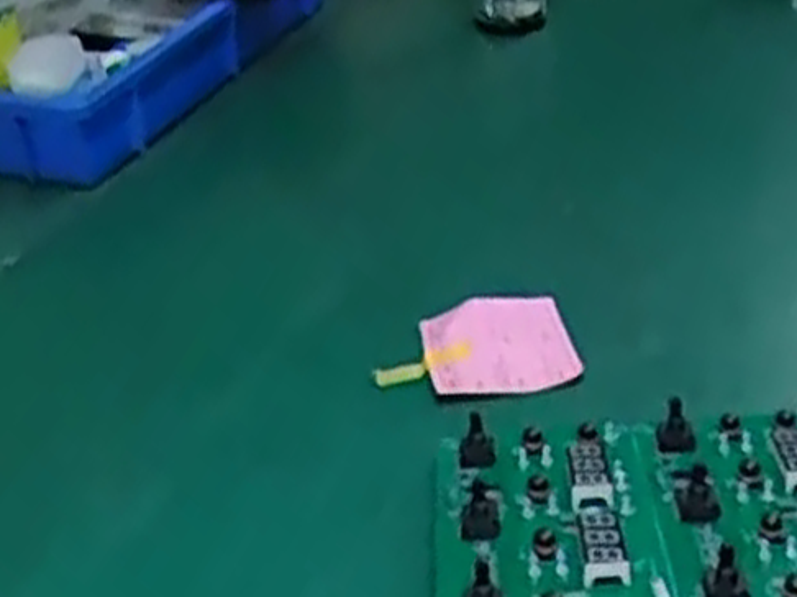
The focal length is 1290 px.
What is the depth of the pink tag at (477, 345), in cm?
74.3
